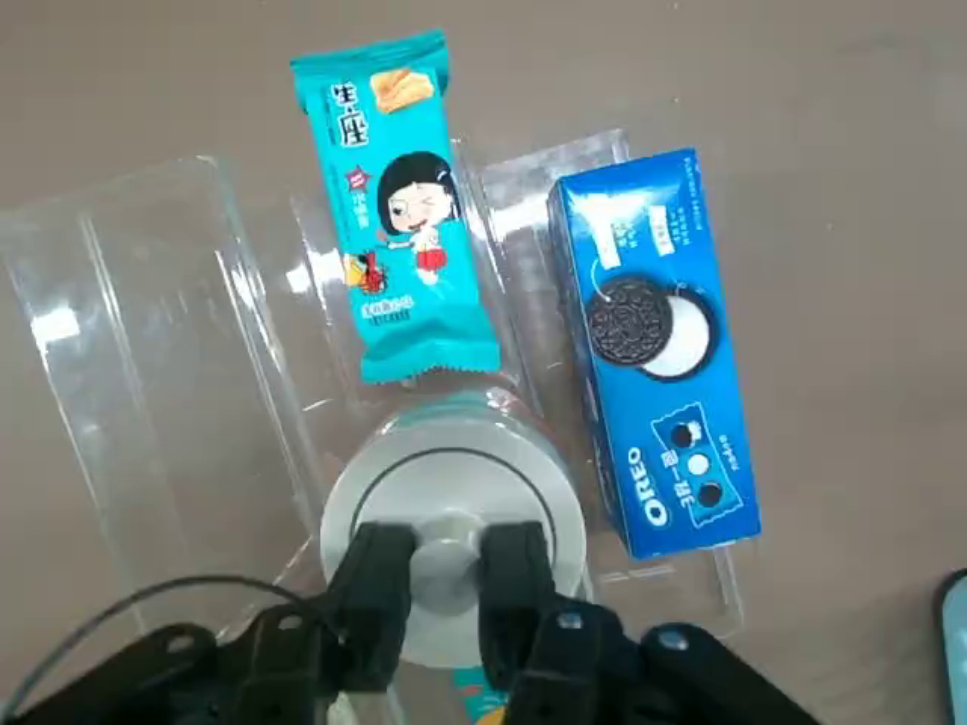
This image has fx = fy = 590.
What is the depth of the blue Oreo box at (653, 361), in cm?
26.1
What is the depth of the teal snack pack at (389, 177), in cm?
21.2
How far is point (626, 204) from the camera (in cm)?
24.9
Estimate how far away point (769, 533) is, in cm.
35.2
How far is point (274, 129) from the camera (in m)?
0.32
